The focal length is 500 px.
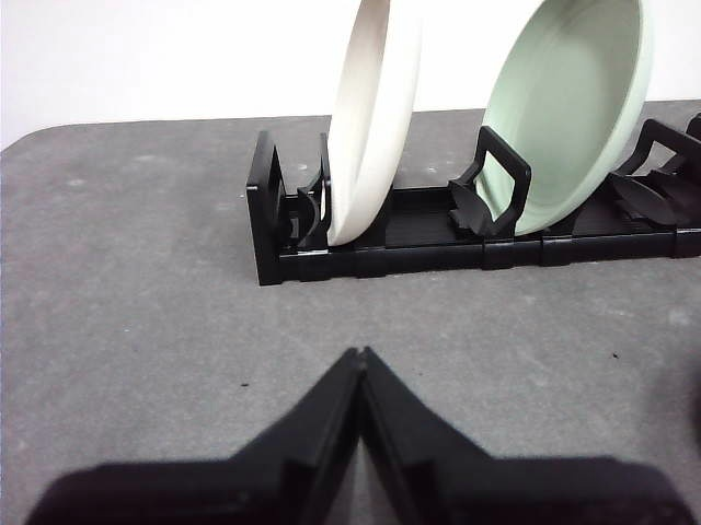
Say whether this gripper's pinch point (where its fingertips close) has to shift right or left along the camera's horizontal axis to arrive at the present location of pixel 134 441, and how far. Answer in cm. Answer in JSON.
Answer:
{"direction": "left", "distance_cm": 11.3}

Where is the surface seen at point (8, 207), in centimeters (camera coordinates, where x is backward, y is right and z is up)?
(-47.1, -33.1, 5.3)

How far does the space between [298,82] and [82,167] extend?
300 millimetres

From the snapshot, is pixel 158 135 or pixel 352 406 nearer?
pixel 352 406

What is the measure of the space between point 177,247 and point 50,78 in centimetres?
43.1

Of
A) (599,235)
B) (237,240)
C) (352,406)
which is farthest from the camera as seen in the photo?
(237,240)

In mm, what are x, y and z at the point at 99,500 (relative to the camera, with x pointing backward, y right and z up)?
(-52, -27, -25)

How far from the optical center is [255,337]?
31.5cm

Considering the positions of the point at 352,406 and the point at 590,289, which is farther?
the point at 590,289

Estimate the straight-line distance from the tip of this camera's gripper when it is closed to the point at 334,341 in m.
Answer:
0.19

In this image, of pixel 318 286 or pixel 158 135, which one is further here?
pixel 158 135

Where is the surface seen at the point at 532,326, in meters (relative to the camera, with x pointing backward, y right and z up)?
(-0.322, 0.112, -0.041)

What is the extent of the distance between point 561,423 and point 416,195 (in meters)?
0.25

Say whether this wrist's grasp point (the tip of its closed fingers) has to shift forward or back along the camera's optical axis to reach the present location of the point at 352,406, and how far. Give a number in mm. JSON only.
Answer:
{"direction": "back", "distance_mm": 19}

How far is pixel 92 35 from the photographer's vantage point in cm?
63.9

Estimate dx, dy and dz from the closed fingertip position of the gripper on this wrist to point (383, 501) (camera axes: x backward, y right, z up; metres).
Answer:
(0.031, 0.004, -0.014)

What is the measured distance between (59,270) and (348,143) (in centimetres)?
24.8

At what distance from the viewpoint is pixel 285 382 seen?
28.3 centimetres

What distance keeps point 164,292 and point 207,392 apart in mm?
108

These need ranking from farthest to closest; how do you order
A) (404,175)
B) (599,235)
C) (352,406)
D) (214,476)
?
1. (404,175)
2. (599,235)
3. (352,406)
4. (214,476)

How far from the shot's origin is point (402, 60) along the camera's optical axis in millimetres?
264

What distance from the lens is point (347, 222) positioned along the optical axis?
0.32m

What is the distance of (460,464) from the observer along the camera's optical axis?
5.6 centimetres

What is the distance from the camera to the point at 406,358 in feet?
0.98

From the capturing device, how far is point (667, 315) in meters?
0.33

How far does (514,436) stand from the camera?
0.824 feet

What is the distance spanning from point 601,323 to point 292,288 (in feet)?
0.69
